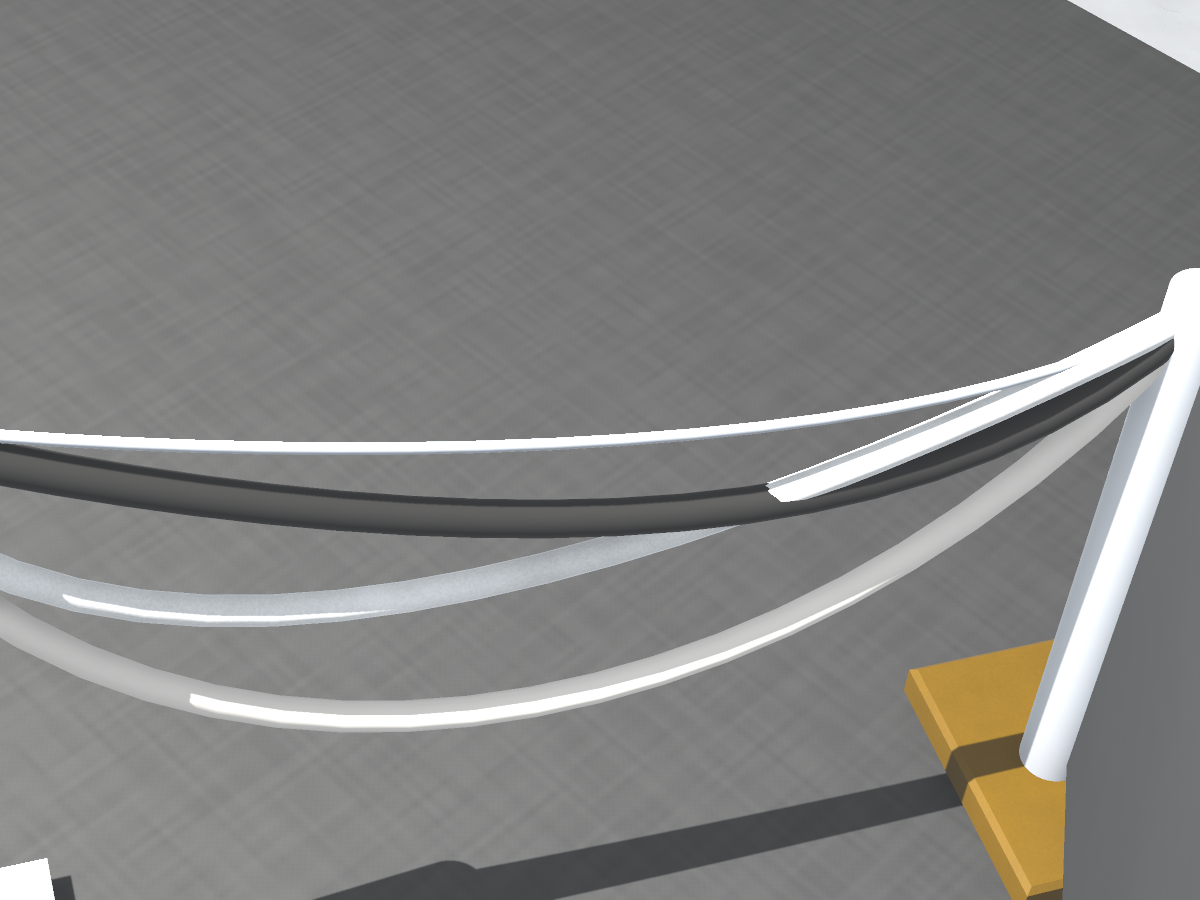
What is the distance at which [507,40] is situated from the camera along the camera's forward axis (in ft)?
3.46

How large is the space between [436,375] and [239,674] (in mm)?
163

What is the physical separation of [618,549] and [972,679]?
0.22 metres

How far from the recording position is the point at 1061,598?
83.5 cm

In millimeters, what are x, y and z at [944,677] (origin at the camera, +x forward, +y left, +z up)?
(785, -117, -77)

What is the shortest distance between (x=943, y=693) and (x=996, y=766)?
3.3 cm

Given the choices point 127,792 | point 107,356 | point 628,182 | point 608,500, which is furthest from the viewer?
point 628,182

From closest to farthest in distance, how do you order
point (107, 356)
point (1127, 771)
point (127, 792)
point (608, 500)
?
point (1127, 771), point (608, 500), point (127, 792), point (107, 356)

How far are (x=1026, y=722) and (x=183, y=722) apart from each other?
0.923ft

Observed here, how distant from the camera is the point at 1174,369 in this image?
0.63m

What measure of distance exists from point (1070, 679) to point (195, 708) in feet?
0.92

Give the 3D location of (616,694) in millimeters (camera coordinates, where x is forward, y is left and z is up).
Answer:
(658, -5, -70)

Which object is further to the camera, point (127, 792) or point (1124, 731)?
point (127, 792)

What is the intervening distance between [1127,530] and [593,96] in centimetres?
42.8

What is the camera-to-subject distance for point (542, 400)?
88.8 centimetres

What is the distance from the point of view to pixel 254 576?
2.674ft

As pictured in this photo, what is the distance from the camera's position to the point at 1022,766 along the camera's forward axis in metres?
0.76

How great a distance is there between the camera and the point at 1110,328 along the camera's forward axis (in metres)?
0.94

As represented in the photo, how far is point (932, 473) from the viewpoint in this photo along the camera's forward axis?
63.0 centimetres

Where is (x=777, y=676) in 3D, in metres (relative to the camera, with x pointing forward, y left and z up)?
(0.800, -0.061, -0.078)

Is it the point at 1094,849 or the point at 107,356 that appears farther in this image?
the point at 107,356

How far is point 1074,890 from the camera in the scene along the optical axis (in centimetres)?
60.0
